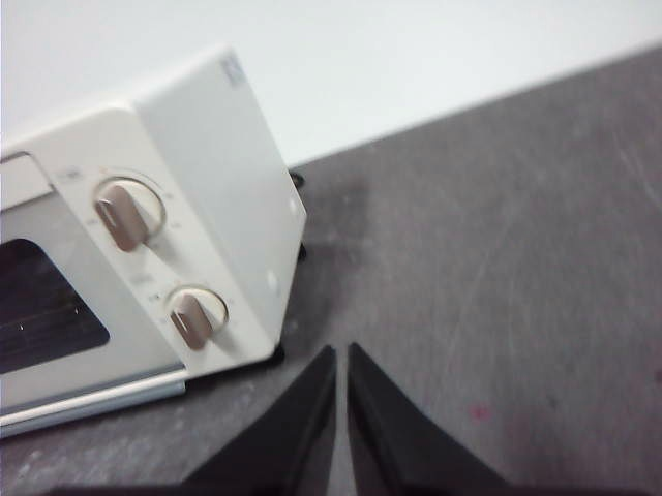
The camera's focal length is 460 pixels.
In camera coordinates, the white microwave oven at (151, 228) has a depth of 25.3 cm.
